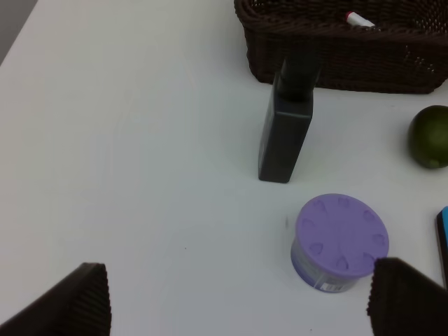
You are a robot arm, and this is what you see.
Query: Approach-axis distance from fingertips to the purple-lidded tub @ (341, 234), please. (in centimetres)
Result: 19.9 cm
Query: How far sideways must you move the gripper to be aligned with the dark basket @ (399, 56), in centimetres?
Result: right by 18.7 cm
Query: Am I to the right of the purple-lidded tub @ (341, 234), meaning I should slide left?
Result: no
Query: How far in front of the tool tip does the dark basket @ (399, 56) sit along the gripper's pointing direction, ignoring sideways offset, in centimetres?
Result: 37.8 cm
